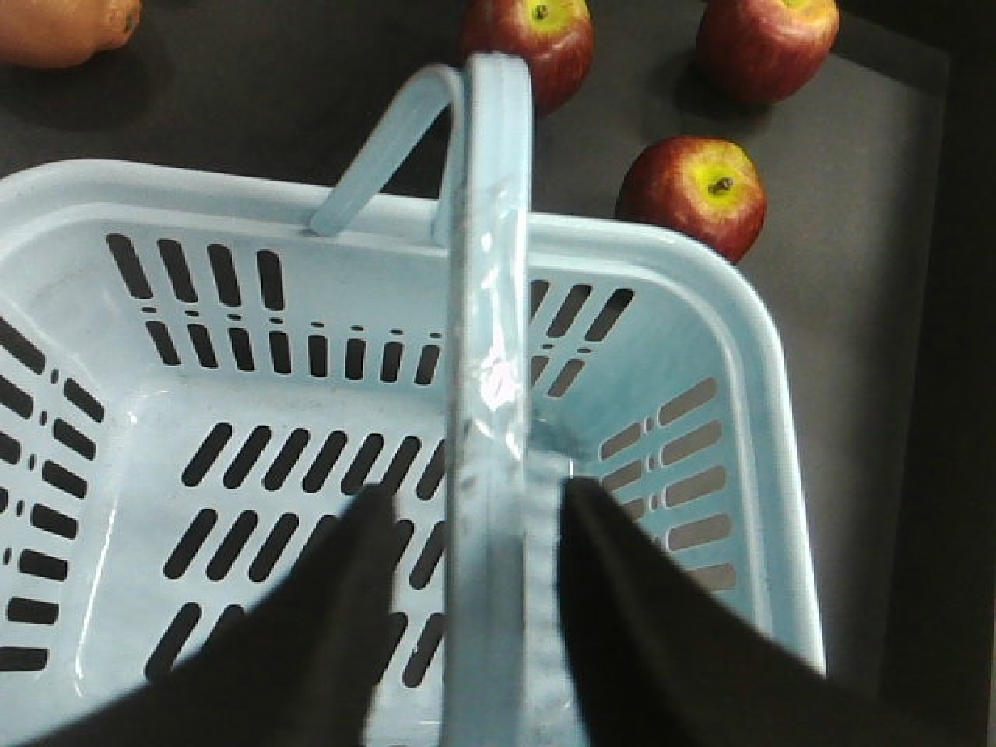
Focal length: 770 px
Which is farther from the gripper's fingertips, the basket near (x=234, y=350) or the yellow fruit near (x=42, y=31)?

The yellow fruit.

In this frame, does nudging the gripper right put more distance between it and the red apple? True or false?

False.

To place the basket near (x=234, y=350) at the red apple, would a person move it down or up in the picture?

Up.

